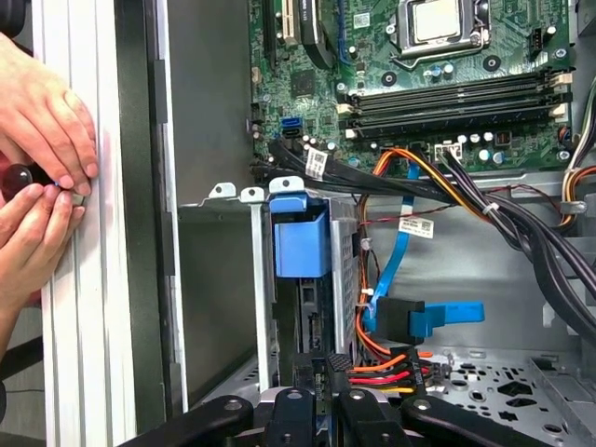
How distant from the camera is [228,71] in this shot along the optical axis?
0.291 meters

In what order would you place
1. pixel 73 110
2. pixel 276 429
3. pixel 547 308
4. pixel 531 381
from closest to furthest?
pixel 276 429, pixel 547 308, pixel 531 381, pixel 73 110

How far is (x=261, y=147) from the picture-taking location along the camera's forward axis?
0.337 metres

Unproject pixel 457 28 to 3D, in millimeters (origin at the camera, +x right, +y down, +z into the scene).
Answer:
(125, -155, 282)

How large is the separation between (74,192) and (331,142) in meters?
0.300

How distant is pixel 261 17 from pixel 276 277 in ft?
0.864

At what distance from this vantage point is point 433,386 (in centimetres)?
26.3

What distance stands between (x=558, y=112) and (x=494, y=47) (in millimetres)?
72

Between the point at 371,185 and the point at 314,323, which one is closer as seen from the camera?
the point at 314,323

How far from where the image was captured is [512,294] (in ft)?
0.973

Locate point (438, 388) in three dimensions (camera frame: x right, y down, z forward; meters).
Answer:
(0.100, 0.113, 0.258)

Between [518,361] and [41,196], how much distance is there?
1.561ft

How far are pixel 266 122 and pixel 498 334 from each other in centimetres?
26.9

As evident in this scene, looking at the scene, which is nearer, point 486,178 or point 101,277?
point 486,178

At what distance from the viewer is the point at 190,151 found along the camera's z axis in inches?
8.67

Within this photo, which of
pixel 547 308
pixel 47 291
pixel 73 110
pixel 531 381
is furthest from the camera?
pixel 47 291

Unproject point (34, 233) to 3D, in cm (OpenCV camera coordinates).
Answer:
(-26.9, 0.5, 37.6)

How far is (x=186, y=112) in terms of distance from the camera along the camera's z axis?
8.65 inches

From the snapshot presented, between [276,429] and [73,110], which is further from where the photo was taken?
[73,110]

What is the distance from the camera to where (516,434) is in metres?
0.088

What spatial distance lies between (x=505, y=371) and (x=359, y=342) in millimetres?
134

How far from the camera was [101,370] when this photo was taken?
1.394ft

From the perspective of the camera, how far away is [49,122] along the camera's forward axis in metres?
0.393
